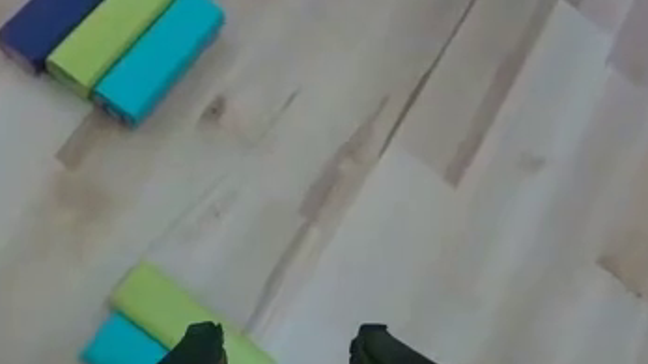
- Toward which side of the image, left or right, must the yellow-green block near (99, 42) move to be horizontally centred?
= right
- In the camera frame, which vertical direction should the end effector take to move away from the yellow-green block near (99, 42): up or down?
= down
- From the cyan block near (144, 73), is the gripper toward the left or right edge of the image?
= right
